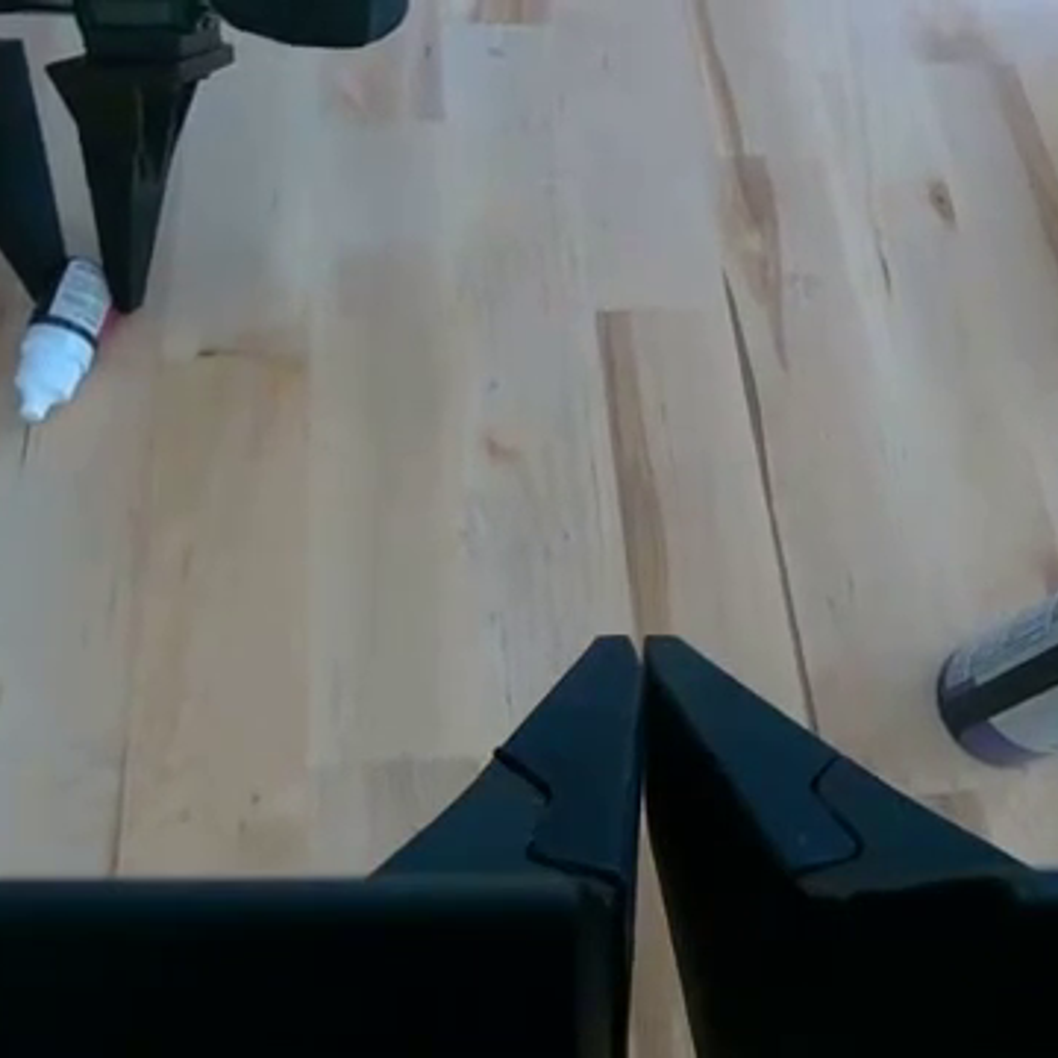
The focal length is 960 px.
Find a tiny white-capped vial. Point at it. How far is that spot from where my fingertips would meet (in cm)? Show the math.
Where the fingertips would meet: pixel (659, 687), depth ≈ 10.9 cm
Tiny white-capped vial: pixel (66, 327), depth ≈ 26.9 cm
Ahead = object depth - fingertip depth = 26.9 - 10.9 = 16.0 cm
Right of the fingertips ≈ -15.2 cm
Down from the fingertips ≈ -7.4 cm
Total distance = √(ahead² + right² + down²) = √(16.0² + (-15.2)² + (-7.4)²) = 23.3 cm
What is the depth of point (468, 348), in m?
0.294
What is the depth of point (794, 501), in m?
0.283
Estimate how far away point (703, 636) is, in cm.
26.4
